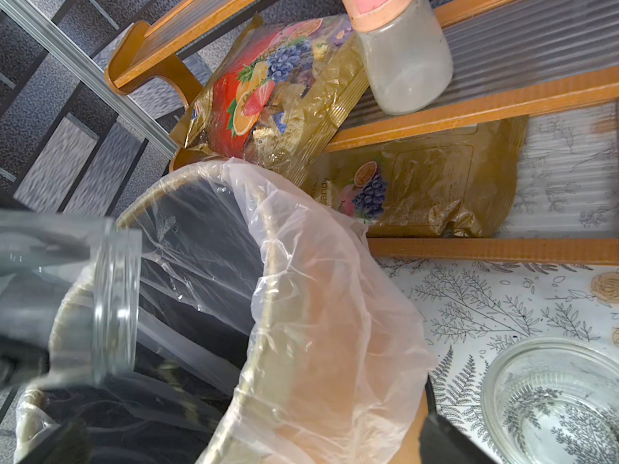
Need depth of the pink-capped shaker located at (394, 32) from the camera. Give it in metres. Tell me briefly.
Close to 0.269 m.
Please report the distance between the lens and the spot at pixel (462, 232). Give it in metres. Tell me briefly.
0.383 m.
By how much does the camera's distance to the spot at pixel (576, 296) exceed its distance to the spot at pixel (573, 457), in metres? Answer in a sentence.
The spot at pixel (576, 296) is 0.052 m farther back.
I wonder if the spot at pixel (67, 25) is further away from the camera than the spot at pixel (234, 283).
Yep
